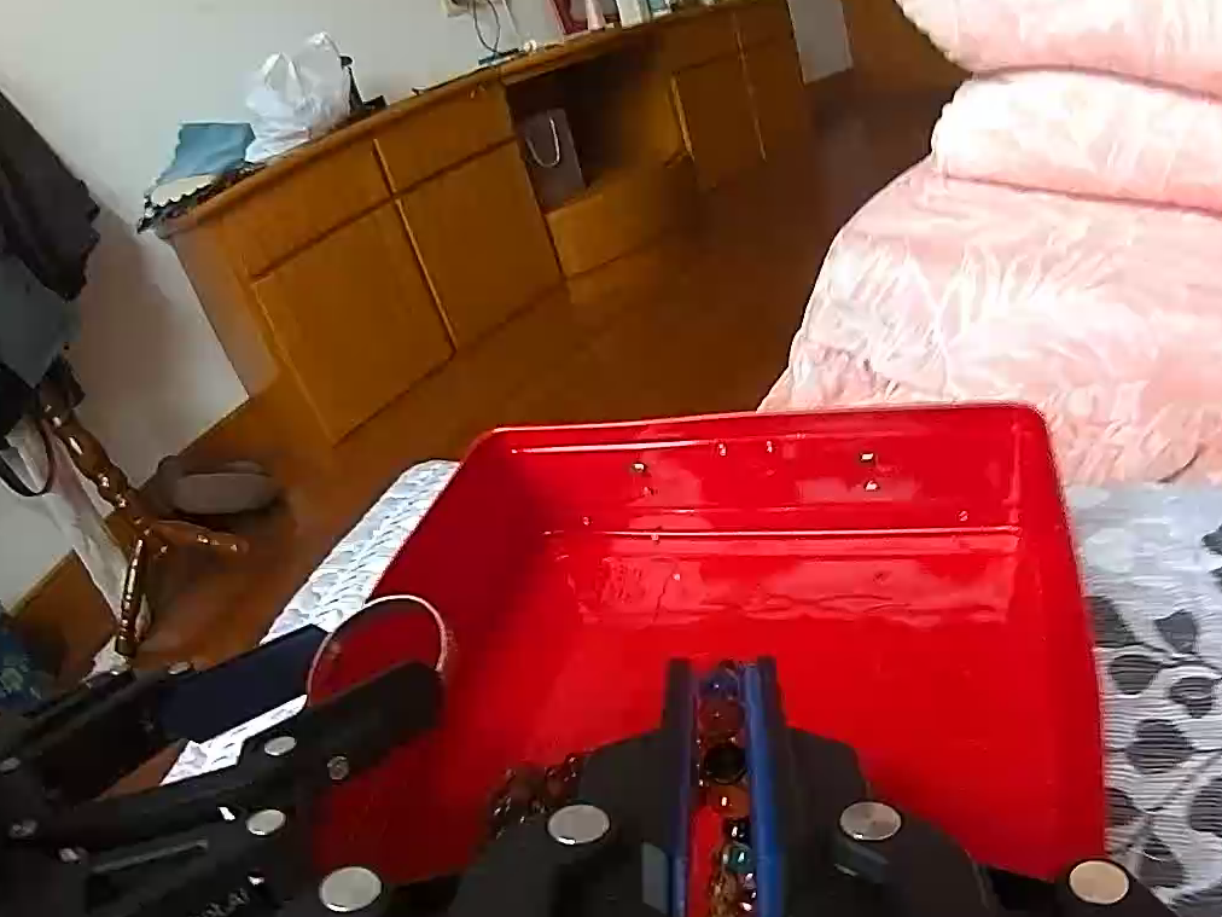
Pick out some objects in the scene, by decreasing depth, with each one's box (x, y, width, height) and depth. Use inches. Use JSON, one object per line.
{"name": "wooden cabinet", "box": [671, 51, 90, 139], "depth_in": 85.7}
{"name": "wooden cabinet", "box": [398, 139, 162, 208], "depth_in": 64.3}
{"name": "wooden cabinet", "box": [254, 203, 198, 240], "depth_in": 56.1}
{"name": "white plastic bag", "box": [245, 33, 104, 130], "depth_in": 48.9}

